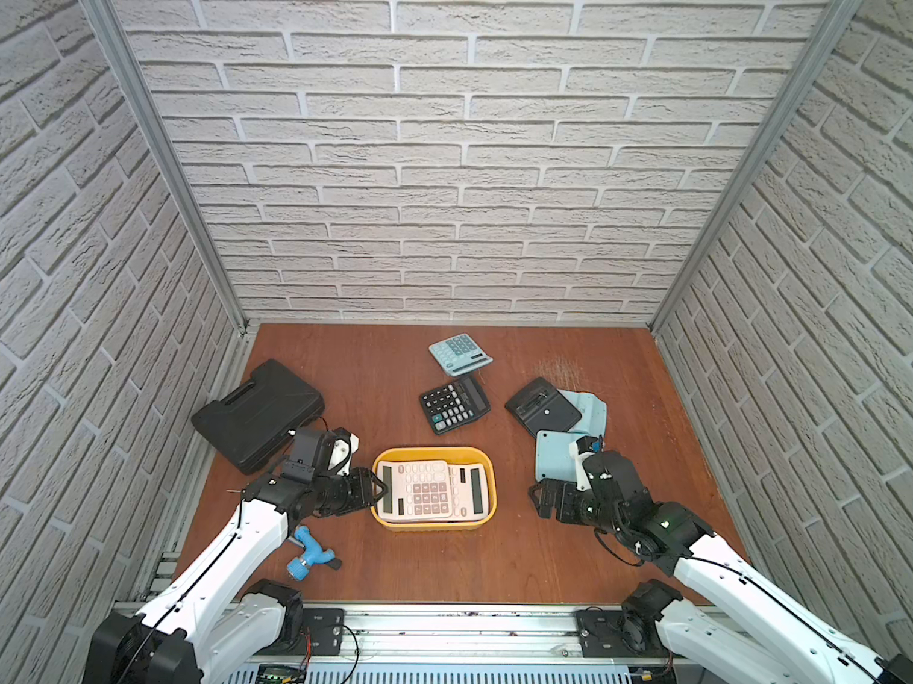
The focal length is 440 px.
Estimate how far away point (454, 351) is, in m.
1.140
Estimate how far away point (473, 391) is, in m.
1.049
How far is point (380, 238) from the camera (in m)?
1.061
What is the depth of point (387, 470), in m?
0.885
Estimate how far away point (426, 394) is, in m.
1.074
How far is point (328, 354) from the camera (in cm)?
116.6
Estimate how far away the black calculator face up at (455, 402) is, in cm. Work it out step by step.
Edge pixels: (445, 382), (465, 423)
Physical span ~ 11.4 cm
Span in pixels = sqrt((465 - 445)**2 + (423 - 382)**2) = 46 px
Distance from the camera = focal length * physical span / span in pixels = 440 * 11.4 / 46 = 109.0 cm
